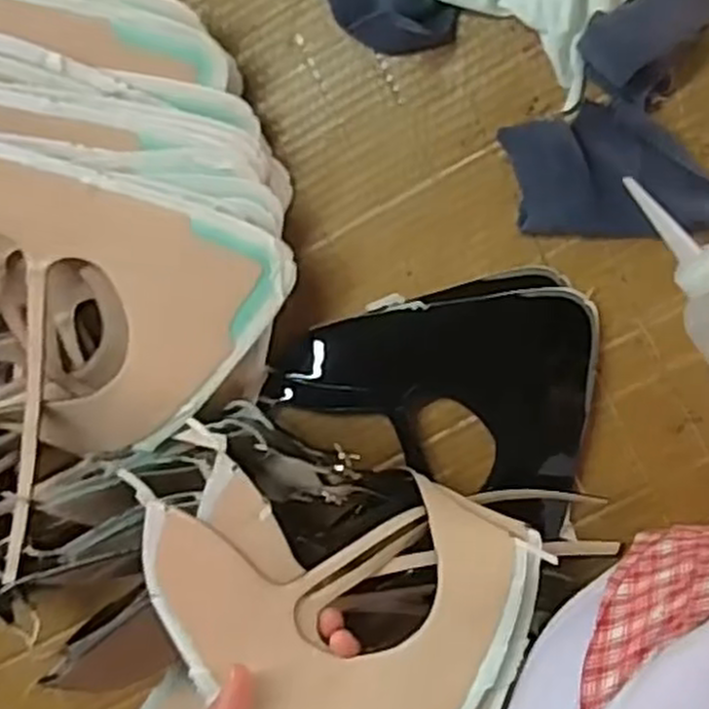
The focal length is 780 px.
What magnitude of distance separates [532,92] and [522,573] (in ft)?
0.966

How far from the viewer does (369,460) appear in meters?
0.523

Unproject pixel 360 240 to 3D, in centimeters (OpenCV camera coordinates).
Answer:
(0.8, -7.5, 51.5)

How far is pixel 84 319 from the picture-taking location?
51.7 centimetres

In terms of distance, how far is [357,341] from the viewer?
0.840m

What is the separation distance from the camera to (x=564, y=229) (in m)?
0.469

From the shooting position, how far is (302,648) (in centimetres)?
43.6

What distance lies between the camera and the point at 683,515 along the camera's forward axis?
0.465 meters

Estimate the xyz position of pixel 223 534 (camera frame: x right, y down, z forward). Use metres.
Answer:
(-0.064, 0.095, 0.442)

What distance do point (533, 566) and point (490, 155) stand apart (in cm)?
25.4

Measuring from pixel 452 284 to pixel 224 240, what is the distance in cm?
14.1

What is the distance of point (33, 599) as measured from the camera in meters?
0.584

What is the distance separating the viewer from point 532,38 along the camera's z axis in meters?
0.467

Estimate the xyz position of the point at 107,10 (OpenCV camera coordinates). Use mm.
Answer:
(-135, -197, 478)

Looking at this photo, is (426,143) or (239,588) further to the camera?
(426,143)

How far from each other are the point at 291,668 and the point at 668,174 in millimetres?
349

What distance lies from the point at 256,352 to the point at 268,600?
0.158 m

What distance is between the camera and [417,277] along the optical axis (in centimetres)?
50.9

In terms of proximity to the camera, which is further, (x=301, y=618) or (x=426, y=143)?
(x=426, y=143)

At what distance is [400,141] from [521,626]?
30.5 cm

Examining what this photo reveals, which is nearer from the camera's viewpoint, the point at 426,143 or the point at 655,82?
the point at 655,82
